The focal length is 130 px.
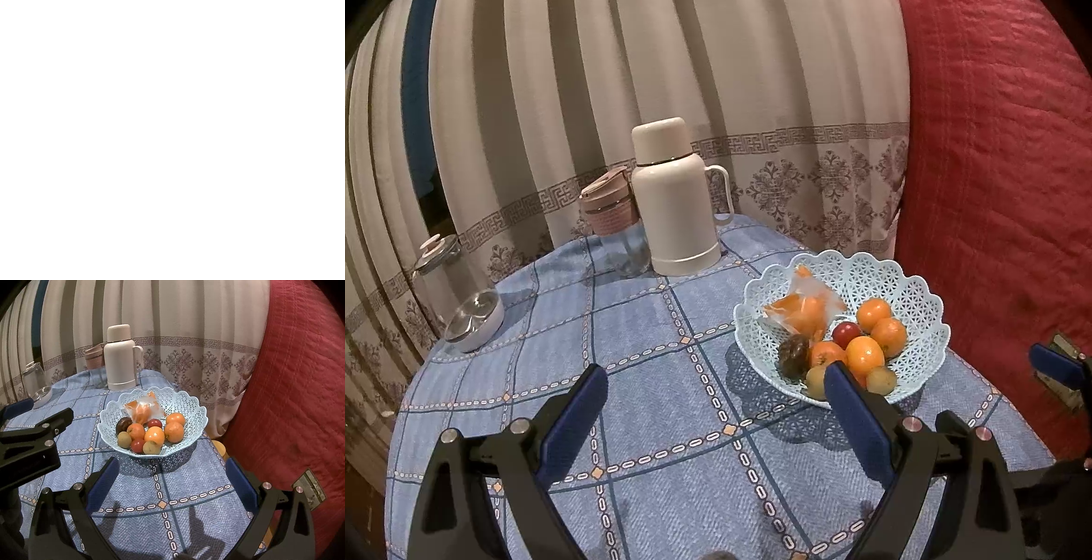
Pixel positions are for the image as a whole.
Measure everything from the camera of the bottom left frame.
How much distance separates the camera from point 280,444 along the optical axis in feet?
2.005

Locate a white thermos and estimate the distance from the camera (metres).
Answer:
[119, 360], 0.400 metres

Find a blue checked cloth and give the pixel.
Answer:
[189, 486]

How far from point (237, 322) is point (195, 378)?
48.5cm

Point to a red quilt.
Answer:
(297, 388)

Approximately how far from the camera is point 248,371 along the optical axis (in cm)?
83.0

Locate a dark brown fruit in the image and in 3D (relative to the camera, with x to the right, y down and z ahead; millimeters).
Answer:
[123, 423], at (-90, 5, 240)

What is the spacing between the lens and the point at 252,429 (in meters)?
0.853

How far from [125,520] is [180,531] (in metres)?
0.076

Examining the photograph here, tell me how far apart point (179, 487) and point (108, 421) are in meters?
0.192

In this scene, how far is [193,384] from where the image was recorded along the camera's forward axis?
2.672 ft

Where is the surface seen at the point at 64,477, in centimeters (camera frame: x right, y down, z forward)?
(-20.1, 10.8, 17.2)

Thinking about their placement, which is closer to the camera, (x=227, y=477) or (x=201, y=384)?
(x=227, y=477)

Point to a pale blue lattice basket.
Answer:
(189, 407)

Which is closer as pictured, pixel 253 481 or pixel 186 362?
pixel 253 481

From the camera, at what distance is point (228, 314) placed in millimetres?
540

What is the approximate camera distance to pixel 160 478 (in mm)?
199

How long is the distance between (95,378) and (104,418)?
1.145 ft

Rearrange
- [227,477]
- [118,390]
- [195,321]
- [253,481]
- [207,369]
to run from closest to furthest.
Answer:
[253,481] → [227,477] → [118,390] → [195,321] → [207,369]

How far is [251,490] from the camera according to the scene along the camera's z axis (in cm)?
6.3

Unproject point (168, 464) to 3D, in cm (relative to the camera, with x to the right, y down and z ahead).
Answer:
(-0.4, 7.6, 22.4)

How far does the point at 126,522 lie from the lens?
0.134 meters
